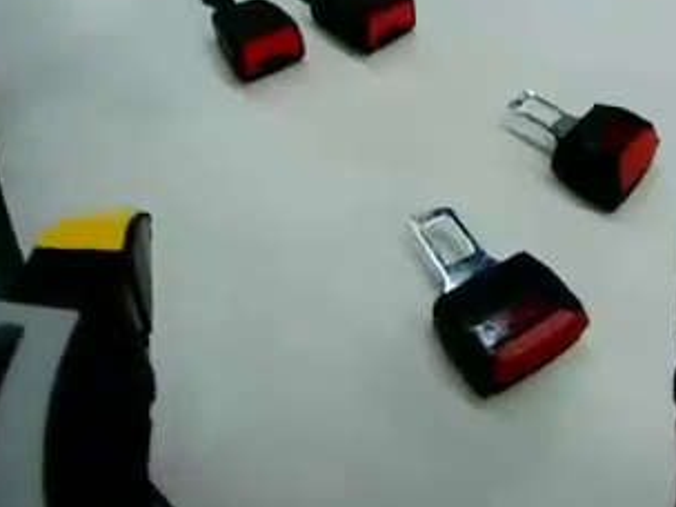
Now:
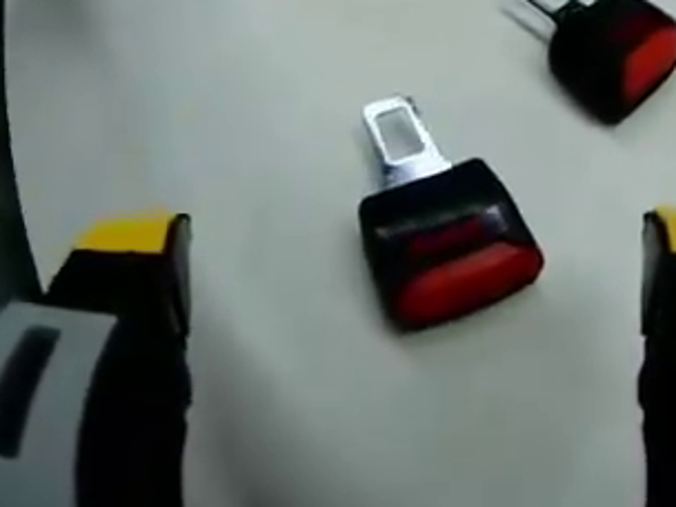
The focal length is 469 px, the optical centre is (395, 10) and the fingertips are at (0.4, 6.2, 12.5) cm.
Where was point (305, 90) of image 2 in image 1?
[344, 208]
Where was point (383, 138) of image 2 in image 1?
[431, 246]
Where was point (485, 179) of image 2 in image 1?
[534, 265]
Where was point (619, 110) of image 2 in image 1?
[616, 199]
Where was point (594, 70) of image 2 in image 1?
[594, 170]
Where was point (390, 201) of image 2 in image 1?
[462, 295]
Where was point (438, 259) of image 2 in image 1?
[512, 334]
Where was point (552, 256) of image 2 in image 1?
[587, 319]
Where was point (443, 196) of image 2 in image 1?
[505, 284]
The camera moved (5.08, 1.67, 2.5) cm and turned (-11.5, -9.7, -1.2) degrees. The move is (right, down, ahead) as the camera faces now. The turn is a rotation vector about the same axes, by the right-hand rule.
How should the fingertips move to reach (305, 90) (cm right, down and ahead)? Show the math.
In image 1: (344, 208)
Lens distortion: large, but it has little effect on this depth
Without the rotation = (344, 208) rotated by (11.5, 9.7, 1.2) degrees = (422, 103)
Parallax in x = 422 - 305 = 117 px
Pixels from centre = 422 - 395 = 27 px
Depth = (focal length * move right - pixels from centre * move ahead) / parallax = (469 * 5.08 - 27 * 2.5) / 117 = (2382.52 - 67.5) / 117 = 2315.02 / 117 = 19.8 cm
Right of the camera = (x - centre x) * depth / focal length = (305 - 395) * 19.8 / 469 = -3.8 cm
Down from the camera = (y - centre y) * depth / focal length = (90 - 10) * 19.8 / 469 = 3.4 cm
From the fingertips = (right, down, depth) - fingertips = (-3.8, 3.4, 19.8) - (0.4, 6.2, 12.5) = (-4.2, -2.8, 7.3) cm
Would closing now pinch that exact spot? no
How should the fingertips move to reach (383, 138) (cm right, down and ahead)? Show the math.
In image 1: (431, 246)
Lens distortion: large, but it has little effect on this depth
Without the rotation = (431, 246) rotated by (11.5, 9.7, 1.2) degrees = (503, 143)
Parallax in x = 503 - 383 = 120 px
Pixels from centre = 503 - 395 = 108 px
Depth = (focal length * move right - pixels from centre * move ahead) / parallax = (469 * 5.08 - 108 * 2.5) / 120 = (2382.52 - 270) / 120 = 2112.52 / 120 = 17.6 cm
Right of the camera ~ -0.5 cm
Down from the camera ~ 5.0 cm
From the fingertips = (right, down, depth) - fingertips = (-0.5, 5.0, 17.6) - (0.4, 6.2, 12.5) = (-0.9, -1.2, 5.1) cm
Would closing now pinch that exact spot? no
